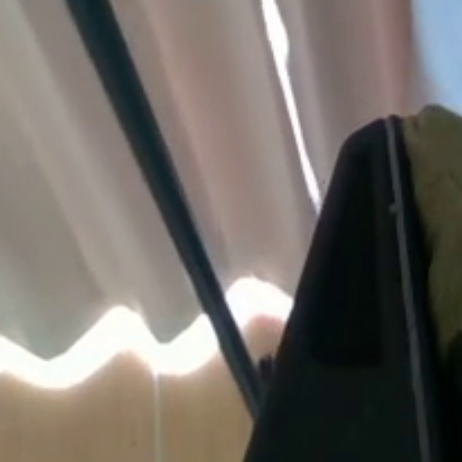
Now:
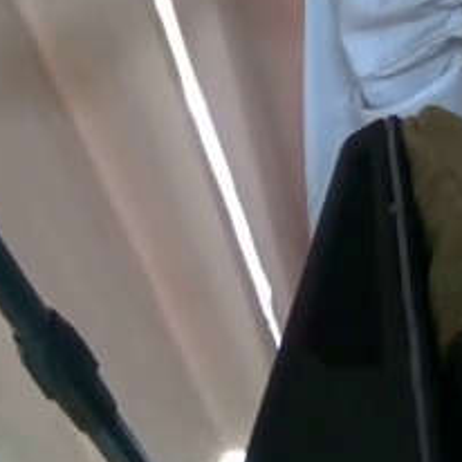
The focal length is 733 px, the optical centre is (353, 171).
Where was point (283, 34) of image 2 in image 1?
out of view
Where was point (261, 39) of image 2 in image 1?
out of view
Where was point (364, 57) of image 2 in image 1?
out of view
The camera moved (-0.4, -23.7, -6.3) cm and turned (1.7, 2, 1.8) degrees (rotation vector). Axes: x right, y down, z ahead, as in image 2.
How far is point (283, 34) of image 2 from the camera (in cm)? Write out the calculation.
In image 1: out of view, so can't triangulate
Depth by eye ≈ 62.4 cm
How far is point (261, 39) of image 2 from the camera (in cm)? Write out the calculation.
In image 1: out of view, so can't triangulate
Depth by eye ≈ 61.5 cm
